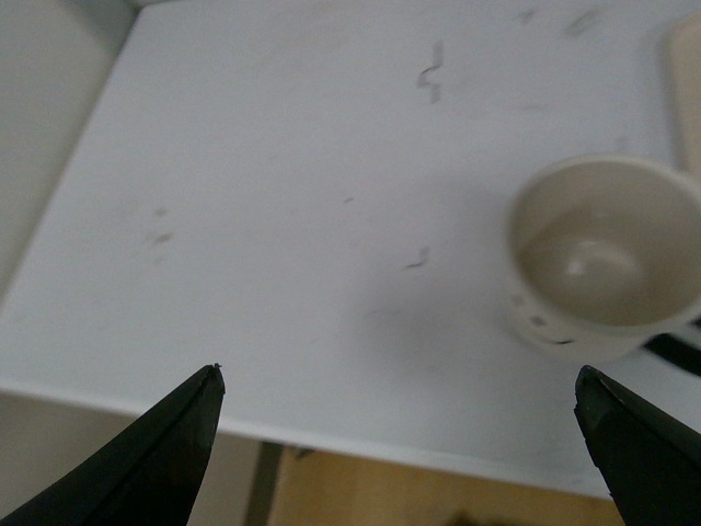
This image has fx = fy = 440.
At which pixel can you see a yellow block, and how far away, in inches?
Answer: Yellow block not found
Please report the distance between the lens and the spot at pixel (507, 145). (in inches)
Answer: 14.1 in
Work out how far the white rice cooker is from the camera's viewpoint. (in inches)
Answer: No white rice cooker in this image
Find a mug and give the pixel.
Answer: (601, 258)
Given the spot at pixel (125, 202) and the spot at pixel (322, 274), return the one closer to the camera.
Answer: The spot at pixel (322, 274)
